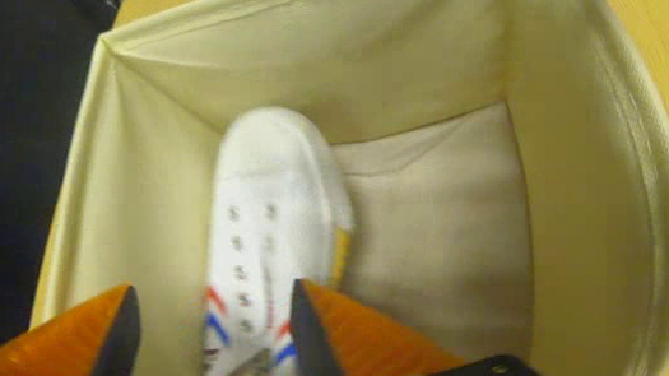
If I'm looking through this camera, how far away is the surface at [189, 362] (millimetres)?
193 millimetres.
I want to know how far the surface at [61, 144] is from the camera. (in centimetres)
Close to 69.7 centimetres.
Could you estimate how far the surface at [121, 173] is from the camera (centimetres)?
16.8 centimetres or so.
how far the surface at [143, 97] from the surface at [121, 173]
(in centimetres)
4.8 centimetres
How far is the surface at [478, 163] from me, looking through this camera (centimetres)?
It's 24.6 centimetres away.
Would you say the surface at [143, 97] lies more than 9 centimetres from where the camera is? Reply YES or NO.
YES
